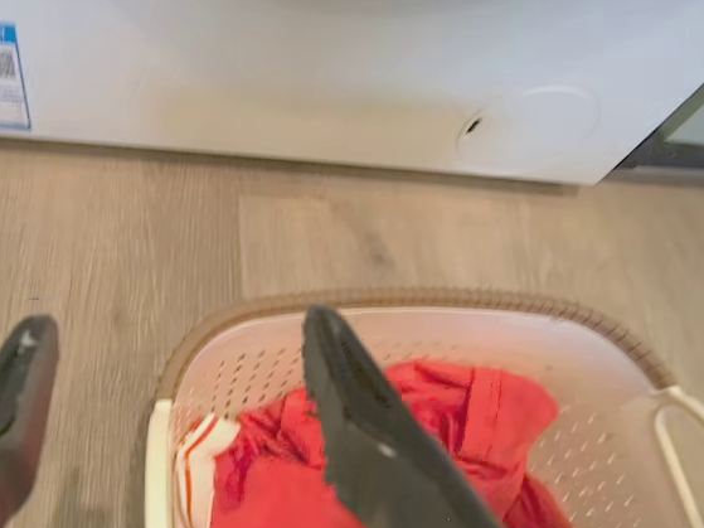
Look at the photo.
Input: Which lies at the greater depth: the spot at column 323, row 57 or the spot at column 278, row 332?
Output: spot at column 323, row 57
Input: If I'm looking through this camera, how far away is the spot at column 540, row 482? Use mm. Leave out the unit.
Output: 461
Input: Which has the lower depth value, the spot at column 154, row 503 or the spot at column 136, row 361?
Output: spot at column 154, row 503
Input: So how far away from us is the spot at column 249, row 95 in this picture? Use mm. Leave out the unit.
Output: 484
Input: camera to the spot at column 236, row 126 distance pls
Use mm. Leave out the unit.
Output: 515
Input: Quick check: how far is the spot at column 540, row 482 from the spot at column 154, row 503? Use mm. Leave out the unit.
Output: 295
